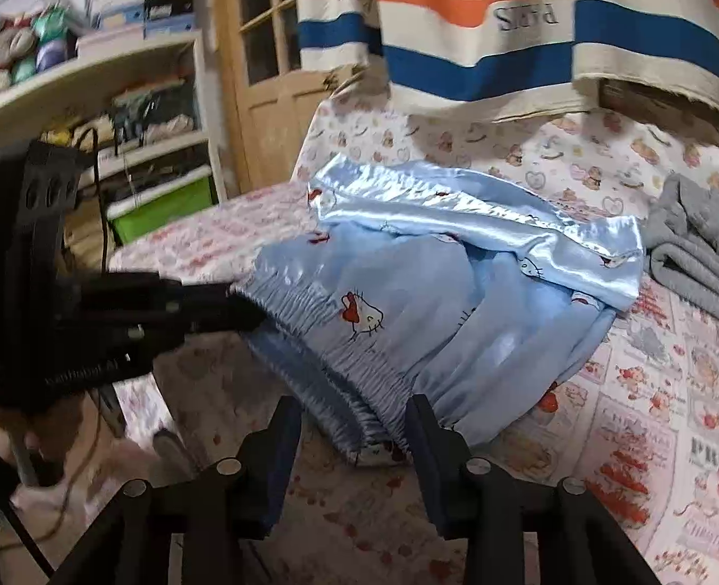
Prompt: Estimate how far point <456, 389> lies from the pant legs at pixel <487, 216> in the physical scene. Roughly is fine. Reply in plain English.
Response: Close to 6 in.

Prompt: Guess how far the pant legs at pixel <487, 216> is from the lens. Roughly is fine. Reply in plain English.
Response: Maybe 9 in.

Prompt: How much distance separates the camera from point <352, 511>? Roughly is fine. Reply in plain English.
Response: The depth is 4 in.

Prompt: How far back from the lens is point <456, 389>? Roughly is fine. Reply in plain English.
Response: I'd estimate 5 in.

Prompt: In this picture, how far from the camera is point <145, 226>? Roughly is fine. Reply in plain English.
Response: Looks like 41 in.

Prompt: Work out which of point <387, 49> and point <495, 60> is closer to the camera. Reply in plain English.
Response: It looks like point <495, 60> is nearer.

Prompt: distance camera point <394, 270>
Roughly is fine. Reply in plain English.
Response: I'd estimate 7 in.

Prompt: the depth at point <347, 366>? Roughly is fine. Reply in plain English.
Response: 5 in.

